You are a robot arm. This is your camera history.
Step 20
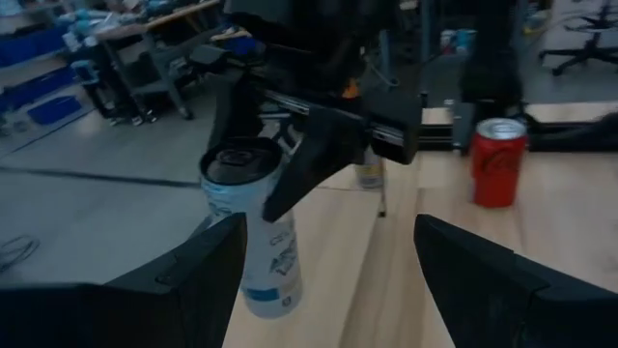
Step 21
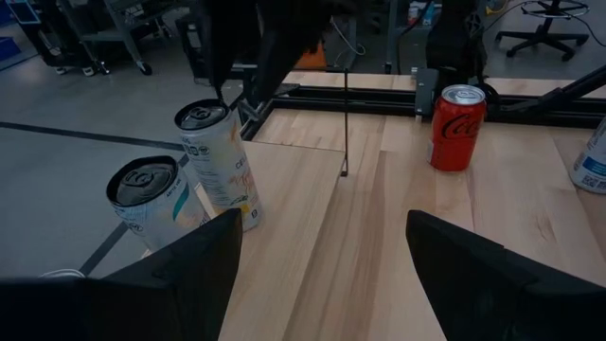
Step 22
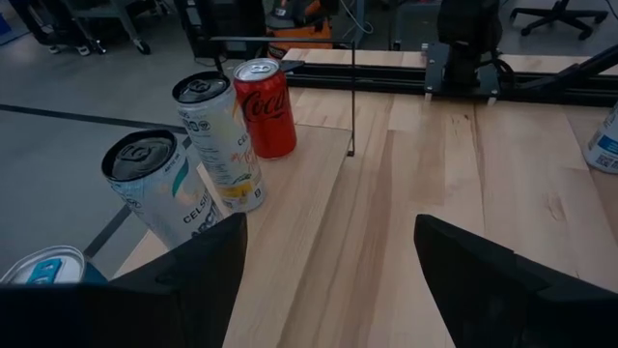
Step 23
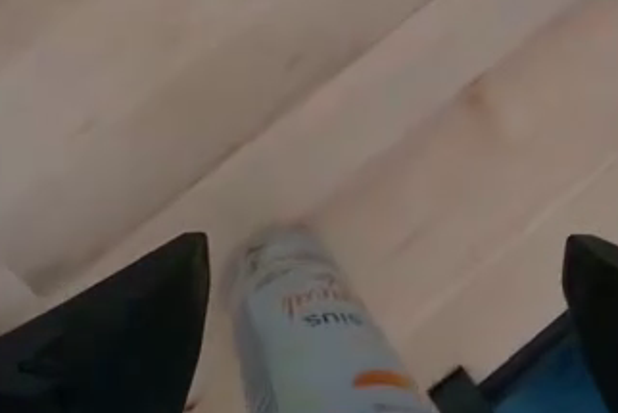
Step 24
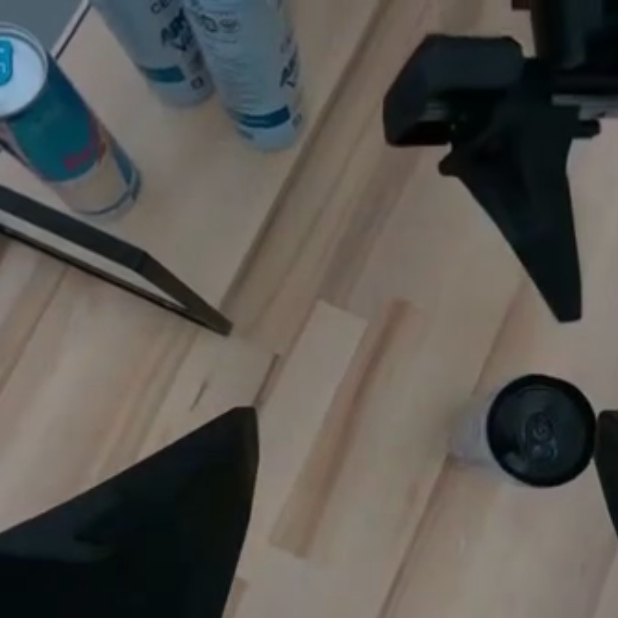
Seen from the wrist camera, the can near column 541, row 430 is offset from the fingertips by six centimetres right.
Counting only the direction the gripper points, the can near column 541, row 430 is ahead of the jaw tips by sixteen centimetres.
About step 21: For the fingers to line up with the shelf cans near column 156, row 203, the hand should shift twelve centimetres left.
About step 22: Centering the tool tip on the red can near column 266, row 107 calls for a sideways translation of seven centimetres left.
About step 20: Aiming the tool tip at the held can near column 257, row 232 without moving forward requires five centimetres left and five centimetres down.
